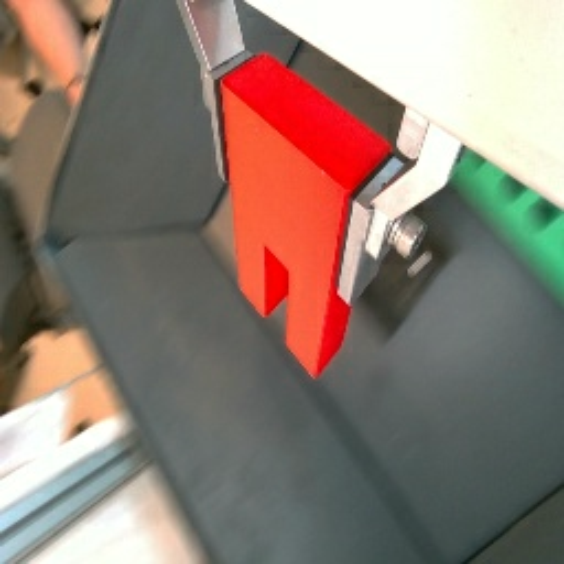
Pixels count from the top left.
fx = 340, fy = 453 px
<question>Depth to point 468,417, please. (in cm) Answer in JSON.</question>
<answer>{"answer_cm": 40.4}</answer>
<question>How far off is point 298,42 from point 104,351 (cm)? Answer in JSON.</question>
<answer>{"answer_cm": 41.6}</answer>
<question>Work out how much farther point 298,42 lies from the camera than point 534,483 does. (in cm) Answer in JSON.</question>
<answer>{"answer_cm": 8.7}</answer>
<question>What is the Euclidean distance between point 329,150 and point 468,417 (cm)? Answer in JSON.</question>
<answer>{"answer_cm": 38.8}</answer>
